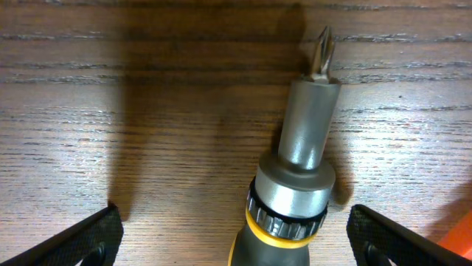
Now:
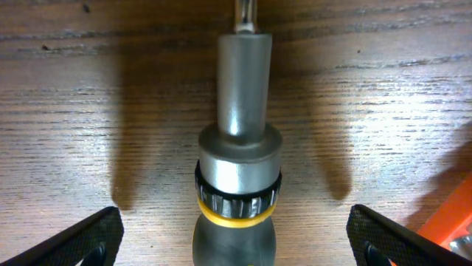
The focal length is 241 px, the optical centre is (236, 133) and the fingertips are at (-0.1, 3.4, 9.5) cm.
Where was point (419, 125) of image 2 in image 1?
[440, 159]
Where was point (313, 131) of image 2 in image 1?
[348, 160]
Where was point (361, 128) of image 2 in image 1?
[390, 160]
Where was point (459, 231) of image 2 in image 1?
[468, 256]
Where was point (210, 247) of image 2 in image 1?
[252, 263]
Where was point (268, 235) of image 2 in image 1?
[304, 255]
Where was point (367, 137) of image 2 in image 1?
[395, 168]
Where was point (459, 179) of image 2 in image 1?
[467, 209]
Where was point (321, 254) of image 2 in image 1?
out of view
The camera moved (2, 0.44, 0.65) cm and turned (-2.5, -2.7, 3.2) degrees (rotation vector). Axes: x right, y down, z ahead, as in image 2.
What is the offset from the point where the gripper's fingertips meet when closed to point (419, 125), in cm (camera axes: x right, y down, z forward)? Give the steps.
Match in image 1: (440, 159)
Lens distortion: small
With the camera's turn undone = (440, 159) rotated by (2.5, 2.7, -3.2) degrees = (461, 137)
Parallax in x = 461 - 419 = 42 px
Pixels from centre = 461 - 236 = 225 px
Depth = (focal length * move right - pixels from centre * move ahead) / parallax = (241 * 2 - 225 * 0.65) / 42 = (482 - 146.25) / 42 = 335.75 / 42 = 8.0 cm
Right of the camera = (x - centre x) * depth / focal length = (419 - 236) * 8.0 / 241 = 6.1 cm
Down from the camera = (y - centre y) * depth / focal length = (125 - 133) * 8.0 / 241 = -0.3 cm
Offset = (right, down, depth) - fingertips = (6.1, -0.3, 8.0) - (-0.1, 3.4, 9.5) = (6.2, -3.7, -1.5) cm
Between the fingers? no
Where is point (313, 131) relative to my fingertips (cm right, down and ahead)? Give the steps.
Match in image 1: (348, 160)
Lens distortion: small
With the camera's turn undone = (348, 160) rotated by (2.5, 2.7, -3.2) degrees = (363, 143)
Parallax in x = 363 - 313 = 50 px
Pixels from centre = 363 - 236 = 127 px
Depth = (focal length * move right - pixels from centre * move ahead) / parallax = (241 * 2 - 127 * 0.65) / 50 = (482 - 82.55) / 50 = 399.45 / 50 = 8.0 cm
Right of the camera = (x - centre x) * depth / focal length = (313 - 236) * 8.0 / 241 = 2.6 cm
Down from the camera = (y - centre y) * depth / focal length = (131 - 133) * 8.0 / 241 = -0.1 cm
Offset = (right, down, depth) - fingertips = (2.6, -0.1, 8.0) - (-0.1, 3.4, 9.5) = (2.7, -3.5, -1.5) cm
Between the fingers? no
